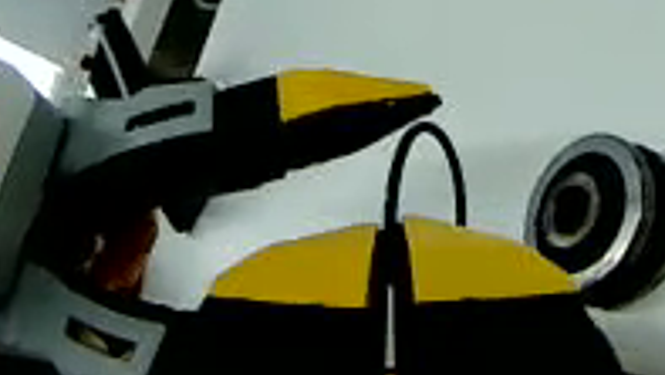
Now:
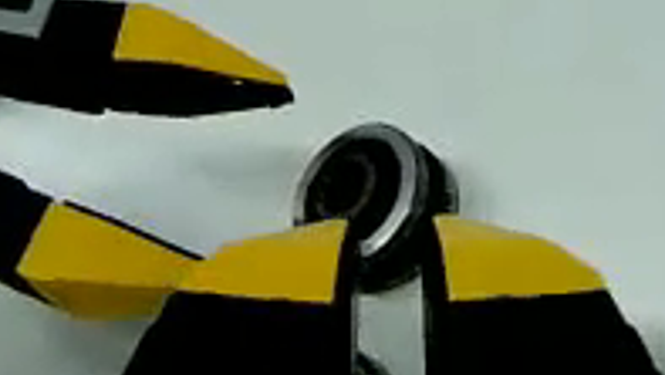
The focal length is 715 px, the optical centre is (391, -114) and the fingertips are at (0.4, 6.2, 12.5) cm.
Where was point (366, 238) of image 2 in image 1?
[594, 262]
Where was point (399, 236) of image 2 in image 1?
[630, 253]
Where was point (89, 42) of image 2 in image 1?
[256, 117]
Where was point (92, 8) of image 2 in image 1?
[249, 89]
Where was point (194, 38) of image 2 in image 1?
[346, 82]
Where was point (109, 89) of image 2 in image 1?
[284, 153]
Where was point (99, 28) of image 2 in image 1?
[261, 102]
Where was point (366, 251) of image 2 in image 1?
[593, 276]
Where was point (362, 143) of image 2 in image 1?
[581, 161]
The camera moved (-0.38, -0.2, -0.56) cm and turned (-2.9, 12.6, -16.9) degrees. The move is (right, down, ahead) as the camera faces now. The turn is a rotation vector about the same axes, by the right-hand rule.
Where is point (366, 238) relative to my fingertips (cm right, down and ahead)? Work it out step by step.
In image 1: (594, 262)
Lens distortion: too large to triangulate
Depth ≈ 15.6 cm
Right of the camera ≈ -0.6 cm
Down from the camera ≈ 8.4 cm
From the fingertips = (right, down, depth) − fingertips = (-0.6, 8.4, 15.6) − (0.4, 6.2, 12.5) = (-1.0, 2.2, 3.1) cm
Is that point where the fingertips would close? no
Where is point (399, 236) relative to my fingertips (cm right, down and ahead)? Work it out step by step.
In image 1: (630, 253)
Lens distortion: too large to triangulate
Depth ≈ 15.3 cm
Right of the camera ≈ 0.2 cm
Down from the camera ≈ 8.2 cm
From the fingertips = (right, down, depth) − fingertips = (0.2, 8.2, 15.3) − (0.4, 6.2, 12.5) = (-0.2, 2.0, 2.8) cm
Is that point where the fingertips would close? no
